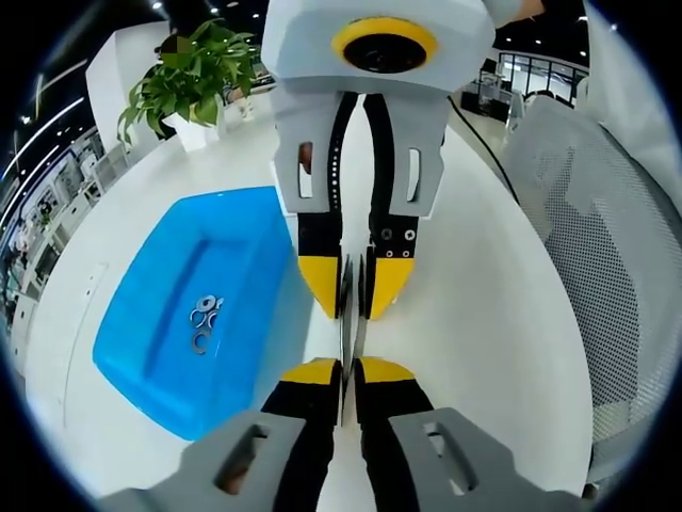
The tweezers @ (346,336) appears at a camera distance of 13.4 centimeters.
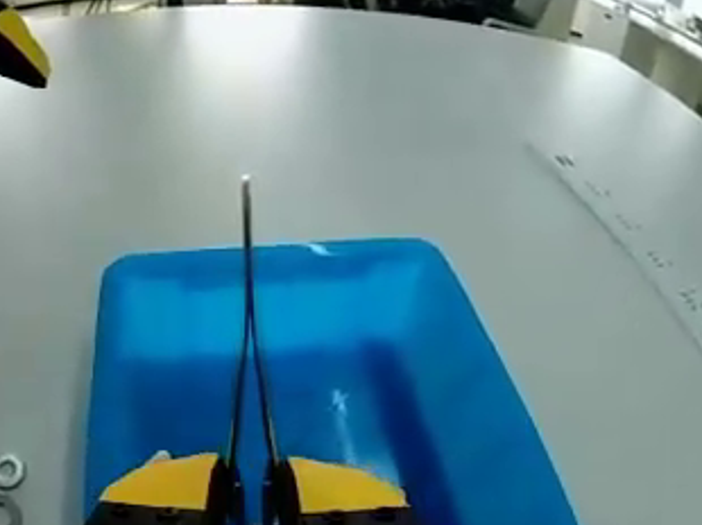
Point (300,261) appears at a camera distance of 16.9 centimeters.
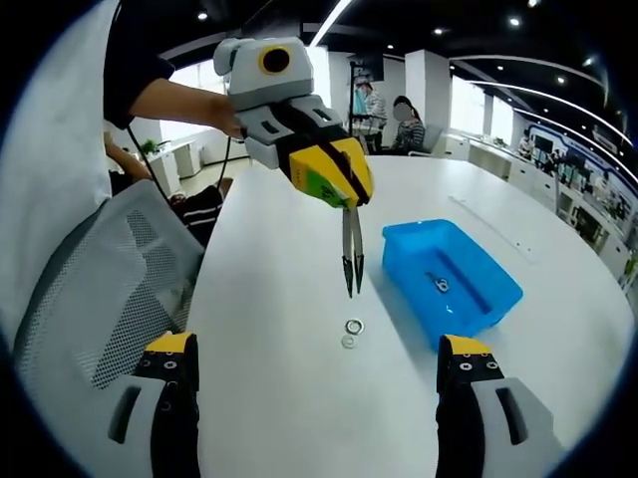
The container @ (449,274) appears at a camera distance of 25.1 centimeters.
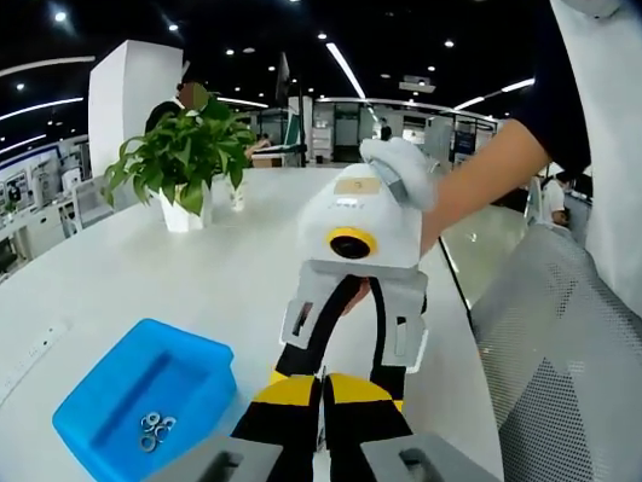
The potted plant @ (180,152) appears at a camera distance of 42.7 centimeters.
